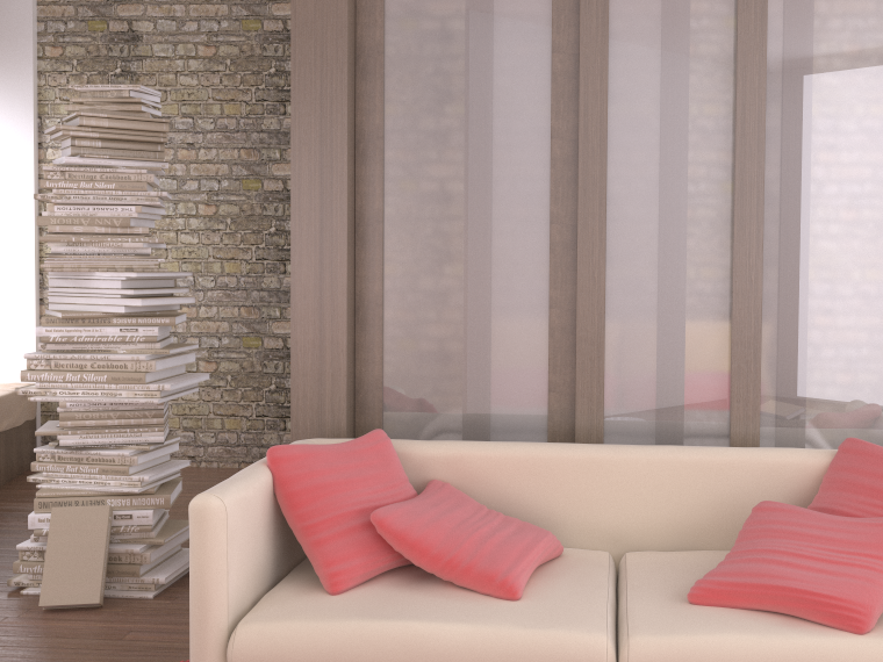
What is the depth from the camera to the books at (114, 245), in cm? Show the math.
Edges: (48, 244), (166, 247)
Real size parallel to the image plane ≈ 50.2 cm
Apparent size = √((166 - 48)² + (247 - 244)²) = 118 px
Focal length ≈ 1030 px
Distance from the camera = focal length · real size / apparent size = 1030 · 50.2 / 118 = 438.2 cm
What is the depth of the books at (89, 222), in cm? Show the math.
Edges: (38, 219), (155, 223)
Real size parallel to the image plane ≈ 49.8 cm
Apparent size = √((155 - 38)² + (223 - 219)²) = 117 px
Distance from the camera = focal length · real size / apparent size = 1030 · 49.8 / 117 = 438.4 cm
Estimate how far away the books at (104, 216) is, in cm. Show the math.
Edges: (43, 215), (161, 217)
Real size parallel to the image plane ≈ 50.1 cm
Apparent size = √((161 - 43)² + (217 - 215)²) = 118 px
Distance from the camera = focal length · real size / apparent size = 1030 · 50.1 / 118 = 437.3 cm
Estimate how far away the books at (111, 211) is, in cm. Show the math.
Edges: (47, 209), (166, 212)
Real size parallel to the image plane ≈ 50.2 cm
Apparent size = √((166 - 47)² + (212 - 209)²) = 119 px
Distance from the camera = focal length · real size / apparent size = 1030 · 50.2 / 119 = 434.5 cm
